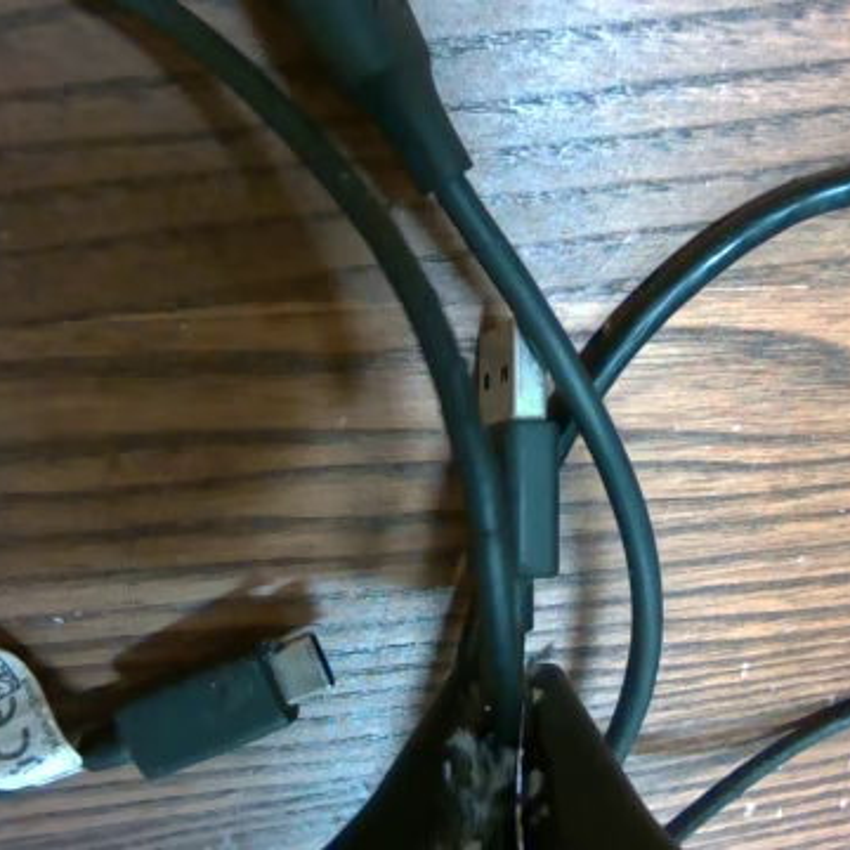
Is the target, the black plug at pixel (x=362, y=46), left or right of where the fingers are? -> Left
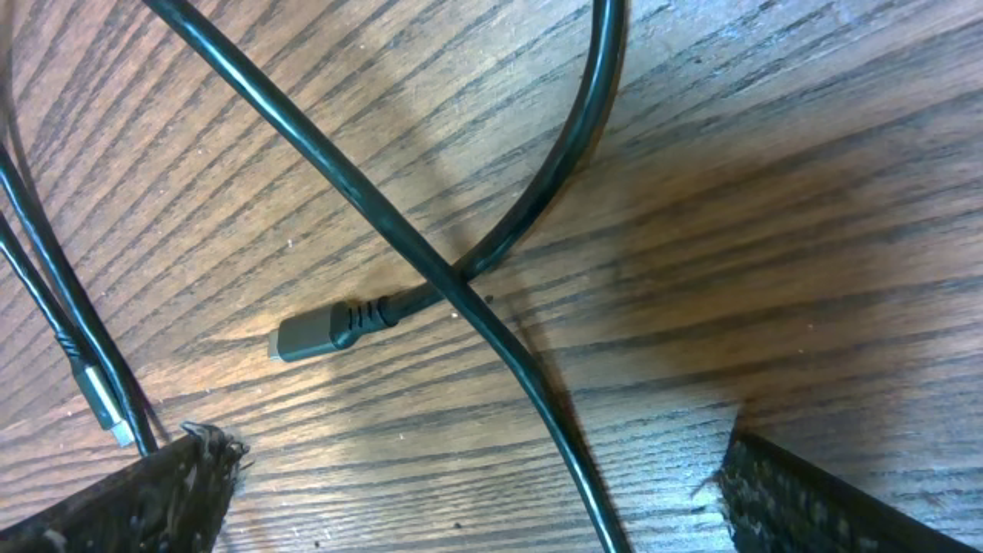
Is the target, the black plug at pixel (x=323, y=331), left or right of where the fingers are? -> Left
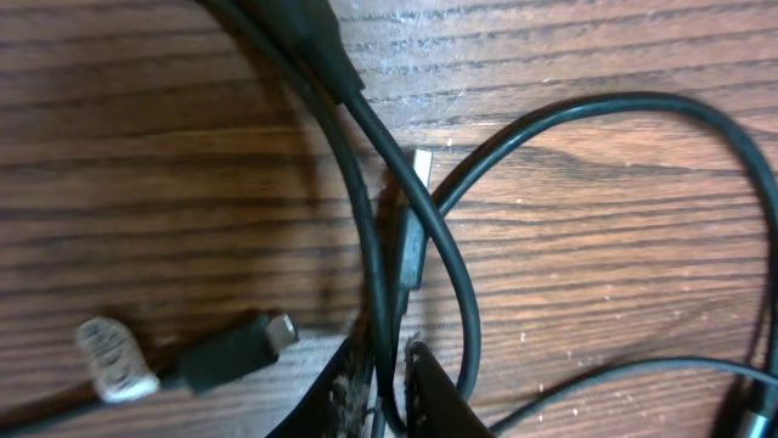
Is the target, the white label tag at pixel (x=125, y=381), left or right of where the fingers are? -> Left
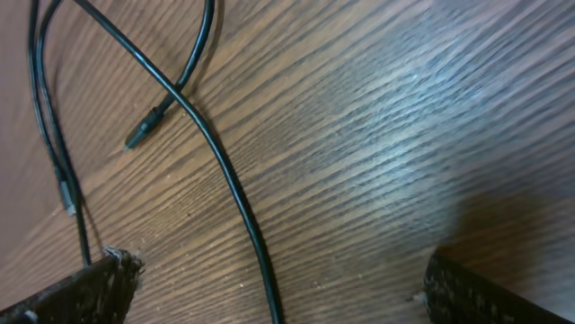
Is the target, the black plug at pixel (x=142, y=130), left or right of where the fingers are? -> Left
